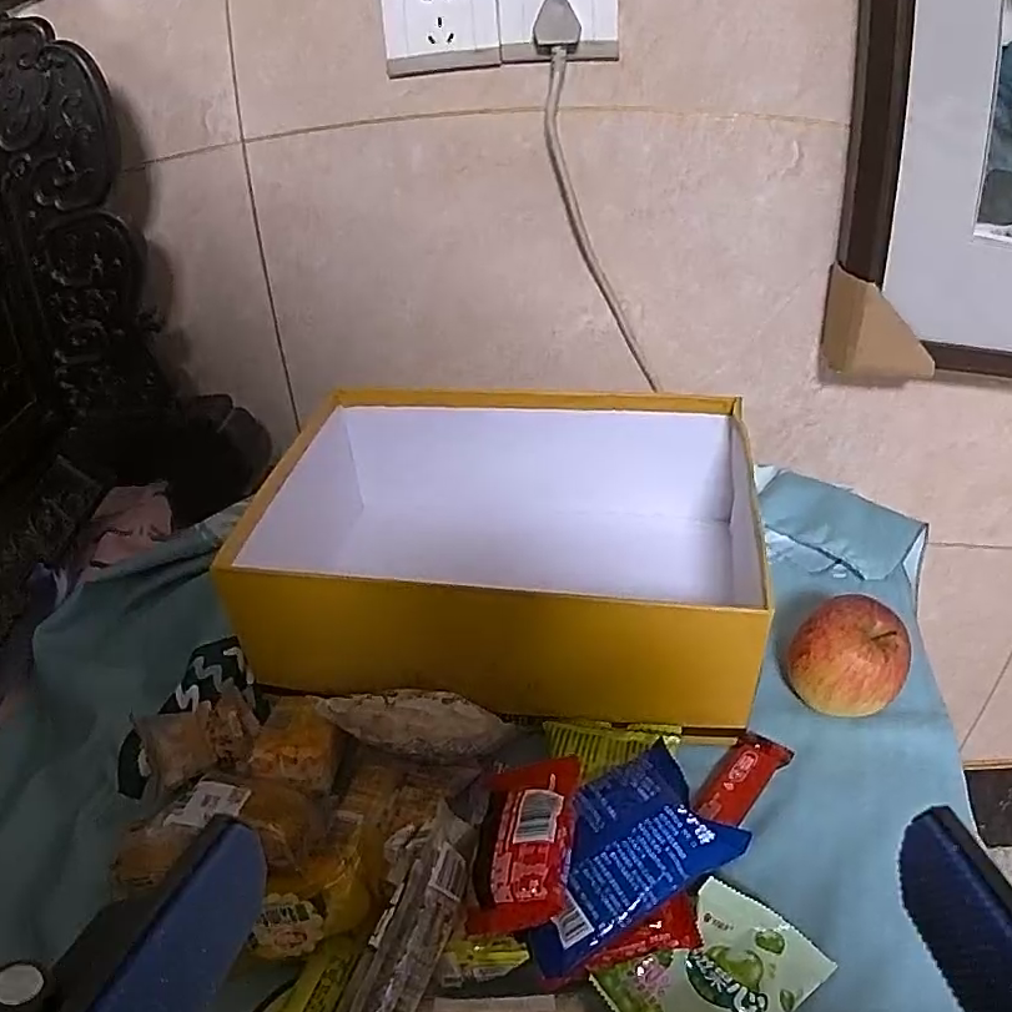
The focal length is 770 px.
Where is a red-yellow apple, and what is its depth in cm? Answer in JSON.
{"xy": [847, 655], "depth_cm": 43.4}
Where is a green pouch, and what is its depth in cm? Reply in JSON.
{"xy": [720, 977], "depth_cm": 33.4}
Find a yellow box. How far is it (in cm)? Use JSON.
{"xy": [496, 634], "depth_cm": 41.2}
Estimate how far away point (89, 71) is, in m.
0.361
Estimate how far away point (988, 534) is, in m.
0.714
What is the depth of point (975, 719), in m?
0.920
